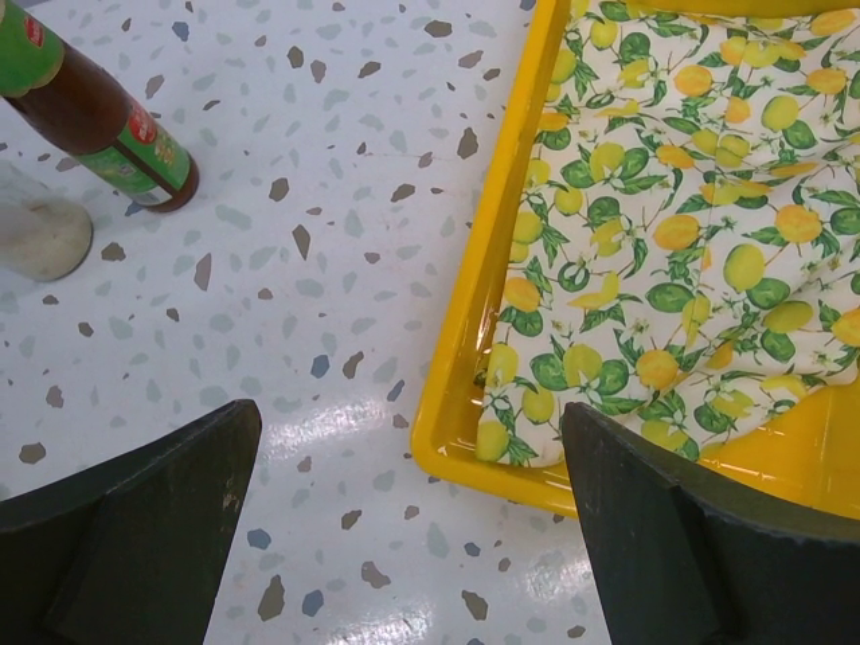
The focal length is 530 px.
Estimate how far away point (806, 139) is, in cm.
32.1
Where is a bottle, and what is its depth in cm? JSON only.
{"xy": [63, 94], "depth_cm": 27.1}
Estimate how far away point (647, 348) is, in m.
0.29
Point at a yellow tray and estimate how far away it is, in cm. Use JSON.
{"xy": [801, 457], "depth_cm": 30.7}
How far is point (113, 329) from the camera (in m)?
0.37
